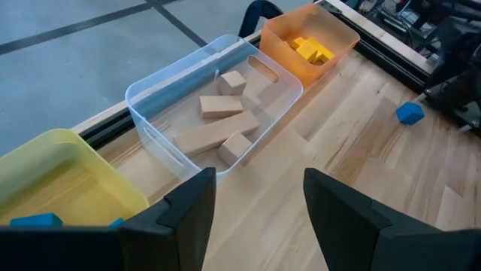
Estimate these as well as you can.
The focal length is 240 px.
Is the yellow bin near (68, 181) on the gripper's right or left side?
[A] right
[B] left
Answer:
[B]
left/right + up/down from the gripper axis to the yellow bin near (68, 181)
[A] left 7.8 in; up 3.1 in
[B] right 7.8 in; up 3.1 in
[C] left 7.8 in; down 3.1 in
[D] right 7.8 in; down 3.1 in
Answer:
[C]
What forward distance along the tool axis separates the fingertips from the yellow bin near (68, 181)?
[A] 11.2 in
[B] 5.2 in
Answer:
[B]
